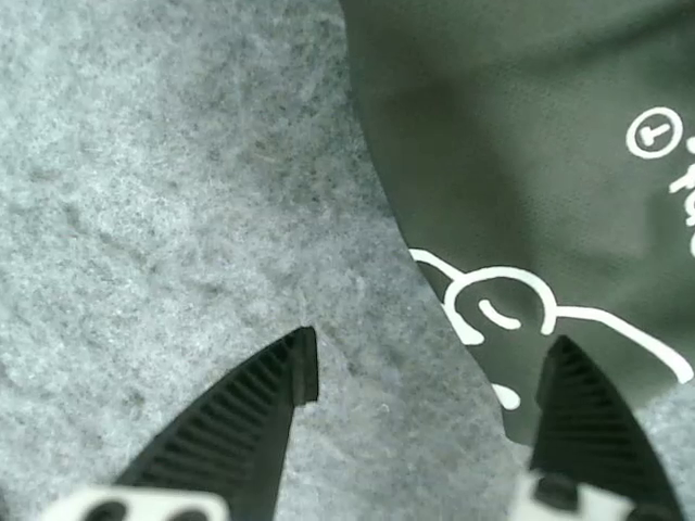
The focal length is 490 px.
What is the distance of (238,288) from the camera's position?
0.161 m

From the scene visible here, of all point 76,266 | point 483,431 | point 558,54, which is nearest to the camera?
point 558,54

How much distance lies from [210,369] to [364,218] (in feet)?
0.253

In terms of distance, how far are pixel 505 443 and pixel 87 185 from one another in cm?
16.9

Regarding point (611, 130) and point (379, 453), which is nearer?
point (611, 130)

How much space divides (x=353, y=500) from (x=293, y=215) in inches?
4.64

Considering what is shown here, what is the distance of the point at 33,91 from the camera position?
140mm

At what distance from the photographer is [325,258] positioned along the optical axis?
0.157 m

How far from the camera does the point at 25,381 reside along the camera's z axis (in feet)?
0.573

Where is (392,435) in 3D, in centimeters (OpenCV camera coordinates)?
(1.7, 6.5, 18.3)

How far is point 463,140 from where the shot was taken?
139 mm

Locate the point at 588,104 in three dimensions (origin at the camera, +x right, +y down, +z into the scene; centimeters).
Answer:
(6.7, -4.3, 13.6)

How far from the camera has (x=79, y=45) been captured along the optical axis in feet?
0.446

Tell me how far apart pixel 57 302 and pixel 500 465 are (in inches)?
6.65

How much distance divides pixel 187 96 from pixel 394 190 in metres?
0.066

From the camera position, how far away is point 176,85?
0.139 m

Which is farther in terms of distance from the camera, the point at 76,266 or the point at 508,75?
the point at 76,266

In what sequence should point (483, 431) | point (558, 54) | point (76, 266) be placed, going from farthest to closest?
point (483, 431), point (76, 266), point (558, 54)

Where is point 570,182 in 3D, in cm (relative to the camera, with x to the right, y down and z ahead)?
(6.5, -2.3, 14.2)

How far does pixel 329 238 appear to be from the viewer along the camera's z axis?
0.507ft

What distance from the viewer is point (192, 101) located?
140mm

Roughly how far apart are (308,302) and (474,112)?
0.254 ft

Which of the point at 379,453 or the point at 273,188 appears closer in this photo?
the point at 273,188
